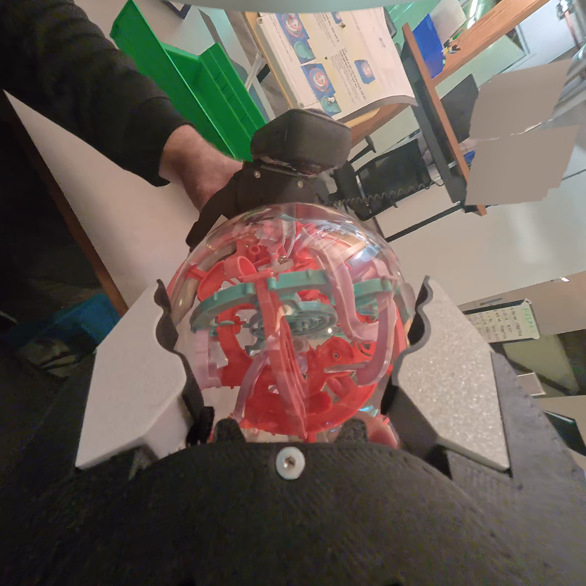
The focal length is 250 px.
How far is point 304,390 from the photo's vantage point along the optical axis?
11.6cm

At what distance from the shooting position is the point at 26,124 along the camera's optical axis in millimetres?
287

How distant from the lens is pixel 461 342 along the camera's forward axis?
3.30 inches

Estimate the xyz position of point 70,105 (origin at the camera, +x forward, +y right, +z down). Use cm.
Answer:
(21.8, -19.8, -16.6)

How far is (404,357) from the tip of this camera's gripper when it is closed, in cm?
8.9

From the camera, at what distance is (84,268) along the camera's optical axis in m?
0.394

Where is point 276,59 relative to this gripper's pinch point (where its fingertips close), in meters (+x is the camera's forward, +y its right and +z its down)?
(0.393, -0.038, -0.503)

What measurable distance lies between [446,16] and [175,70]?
5.985ft

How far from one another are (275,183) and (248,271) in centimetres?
12.5

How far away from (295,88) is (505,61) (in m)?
4.148

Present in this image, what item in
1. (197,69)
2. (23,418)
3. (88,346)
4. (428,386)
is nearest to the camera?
(428,386)

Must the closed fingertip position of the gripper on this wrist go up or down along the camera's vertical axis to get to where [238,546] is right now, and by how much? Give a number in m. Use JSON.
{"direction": "down", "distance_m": 0.055}

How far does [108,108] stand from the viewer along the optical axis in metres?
0.219

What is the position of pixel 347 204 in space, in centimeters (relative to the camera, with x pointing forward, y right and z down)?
(188.6, 41.6, -67.6)

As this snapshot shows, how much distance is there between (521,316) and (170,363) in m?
1.820

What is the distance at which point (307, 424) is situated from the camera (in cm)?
11.5

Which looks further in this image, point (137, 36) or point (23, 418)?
point (137, 36)

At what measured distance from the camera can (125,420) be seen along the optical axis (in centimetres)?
6.0

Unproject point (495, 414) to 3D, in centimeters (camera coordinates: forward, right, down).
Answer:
(6.3, 5.2, 3.1)

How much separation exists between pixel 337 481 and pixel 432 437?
28 millimetres

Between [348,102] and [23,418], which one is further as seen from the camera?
[348,102]

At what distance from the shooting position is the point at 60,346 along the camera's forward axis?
0.648m

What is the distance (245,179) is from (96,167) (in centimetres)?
27.2

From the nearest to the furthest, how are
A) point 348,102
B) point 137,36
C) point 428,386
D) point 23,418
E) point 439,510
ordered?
point 439,510 < point 428,386 < point 23,418 < point 137,36 < point 348,102

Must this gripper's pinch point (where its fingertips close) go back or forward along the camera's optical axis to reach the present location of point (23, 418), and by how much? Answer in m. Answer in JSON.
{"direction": "forward", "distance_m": 0.151}

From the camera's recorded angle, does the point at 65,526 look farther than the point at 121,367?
No

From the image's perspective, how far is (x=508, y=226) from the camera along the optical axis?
12.443 ft
